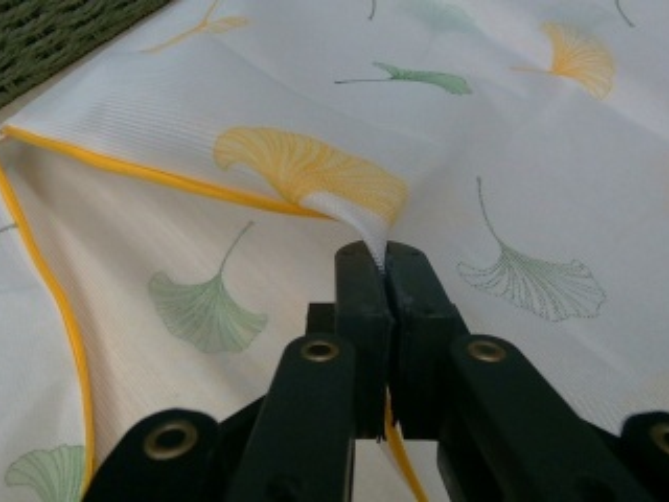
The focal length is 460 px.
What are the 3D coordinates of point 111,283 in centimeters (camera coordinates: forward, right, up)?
(19.8, -9.8, -1.4)

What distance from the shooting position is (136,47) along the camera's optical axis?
24.8cm

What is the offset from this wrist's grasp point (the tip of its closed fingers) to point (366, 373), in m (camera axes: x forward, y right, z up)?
(-0.031, -0.003, -0.013)

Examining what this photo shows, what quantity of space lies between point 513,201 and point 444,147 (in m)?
0.044

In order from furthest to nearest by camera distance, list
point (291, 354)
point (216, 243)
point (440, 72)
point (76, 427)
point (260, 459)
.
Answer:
point (440, 72), point (216, 243), point (76, 427), point (291, 354), point (260, 459)

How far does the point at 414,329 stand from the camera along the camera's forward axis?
0.256 ft

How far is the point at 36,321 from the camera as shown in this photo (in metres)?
0.191

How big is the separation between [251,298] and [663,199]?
20.0cm

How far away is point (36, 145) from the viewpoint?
23.0 centimetres

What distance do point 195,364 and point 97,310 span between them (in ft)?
0.166

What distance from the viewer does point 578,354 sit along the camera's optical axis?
0.185 m

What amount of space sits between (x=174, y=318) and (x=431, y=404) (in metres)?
0.140

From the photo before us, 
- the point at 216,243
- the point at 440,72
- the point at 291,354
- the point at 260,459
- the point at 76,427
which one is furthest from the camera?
the point at 440,72

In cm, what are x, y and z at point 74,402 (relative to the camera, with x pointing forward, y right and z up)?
(17.6, -10.2, -5.9)

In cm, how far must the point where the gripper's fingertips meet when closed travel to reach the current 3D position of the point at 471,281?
10.1

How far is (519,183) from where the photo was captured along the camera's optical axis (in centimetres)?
22.1

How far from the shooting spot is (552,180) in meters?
0.221

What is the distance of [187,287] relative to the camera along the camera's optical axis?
0.647 ft

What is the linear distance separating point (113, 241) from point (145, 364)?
0.061m

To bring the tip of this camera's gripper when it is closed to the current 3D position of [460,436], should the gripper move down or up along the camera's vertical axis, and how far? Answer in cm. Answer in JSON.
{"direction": "down", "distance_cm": 2.0}

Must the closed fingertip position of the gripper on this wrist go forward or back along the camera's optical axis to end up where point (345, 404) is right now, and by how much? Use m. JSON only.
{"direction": "back", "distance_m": 0.051}

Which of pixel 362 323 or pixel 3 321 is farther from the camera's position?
pixel 3 321

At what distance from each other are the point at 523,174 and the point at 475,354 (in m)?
0.175

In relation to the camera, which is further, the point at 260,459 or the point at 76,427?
the point at 76,427

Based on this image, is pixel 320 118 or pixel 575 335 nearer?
pixel 575 335

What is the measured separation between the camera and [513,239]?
0.207m

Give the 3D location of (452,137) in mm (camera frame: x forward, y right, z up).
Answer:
(233, 61, 58)
